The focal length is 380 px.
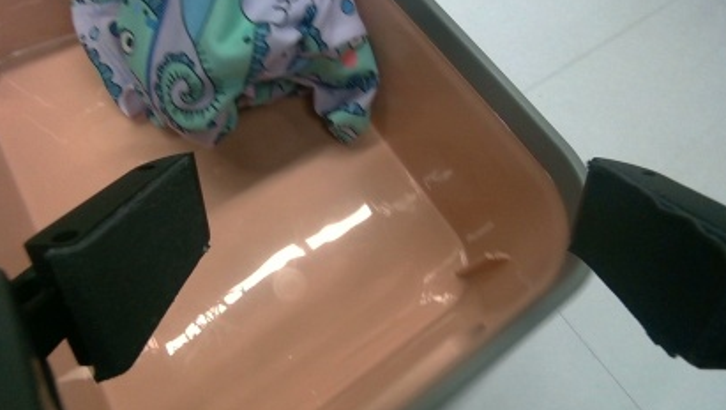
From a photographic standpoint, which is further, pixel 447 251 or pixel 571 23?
pixel 571 23

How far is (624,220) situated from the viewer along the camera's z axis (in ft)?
0.246

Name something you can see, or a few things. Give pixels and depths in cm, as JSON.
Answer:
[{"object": "cloth", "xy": [228, 53], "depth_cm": 14.1}]

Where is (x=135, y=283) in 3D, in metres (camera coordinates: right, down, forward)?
(-0.040, 0.014, 0.066)

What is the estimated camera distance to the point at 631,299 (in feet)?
0.246

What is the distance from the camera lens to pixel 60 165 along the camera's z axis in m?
0.188

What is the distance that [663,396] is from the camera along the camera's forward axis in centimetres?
18.2

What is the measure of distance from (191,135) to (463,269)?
5.52 inches

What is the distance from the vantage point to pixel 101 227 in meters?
0.060

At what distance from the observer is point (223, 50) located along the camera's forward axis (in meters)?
0.141

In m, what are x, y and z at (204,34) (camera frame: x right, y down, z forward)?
(-0.059, -0.063, 0.141)

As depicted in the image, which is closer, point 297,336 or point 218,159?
point 297,336

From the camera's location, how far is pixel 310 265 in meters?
0.185

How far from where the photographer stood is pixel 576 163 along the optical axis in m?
0.124

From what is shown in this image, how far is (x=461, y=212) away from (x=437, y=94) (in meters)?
0.060

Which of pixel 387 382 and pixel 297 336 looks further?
pixel 297 336

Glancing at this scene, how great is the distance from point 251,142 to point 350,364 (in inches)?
4.84

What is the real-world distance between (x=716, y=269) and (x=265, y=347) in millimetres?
156
